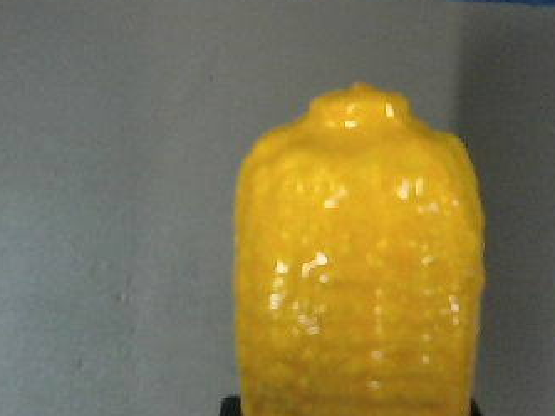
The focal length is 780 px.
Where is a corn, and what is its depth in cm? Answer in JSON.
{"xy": [361, 316], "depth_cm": 12.5}
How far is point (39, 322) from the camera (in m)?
0.24
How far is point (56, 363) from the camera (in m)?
0.24
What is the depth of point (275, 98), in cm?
23.4
